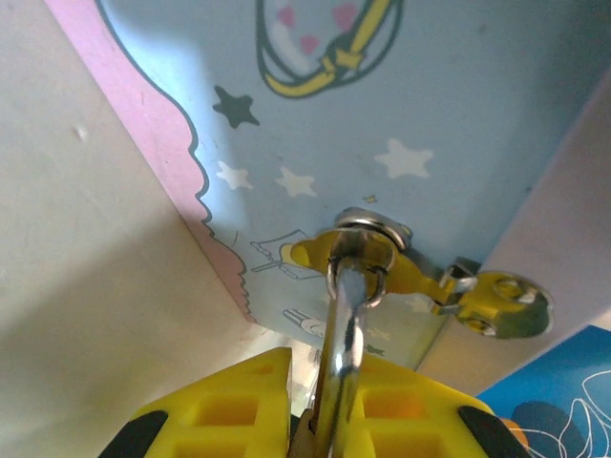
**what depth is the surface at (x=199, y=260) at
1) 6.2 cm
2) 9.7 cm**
2

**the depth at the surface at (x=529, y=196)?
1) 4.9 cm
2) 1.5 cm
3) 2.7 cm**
1

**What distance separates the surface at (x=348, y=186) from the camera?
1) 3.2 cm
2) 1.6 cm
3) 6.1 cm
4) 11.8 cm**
3

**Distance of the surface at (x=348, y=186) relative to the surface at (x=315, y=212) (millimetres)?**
11 mm

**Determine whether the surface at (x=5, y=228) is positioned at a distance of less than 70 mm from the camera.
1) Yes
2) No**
1

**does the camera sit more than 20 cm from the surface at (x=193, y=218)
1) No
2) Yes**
1

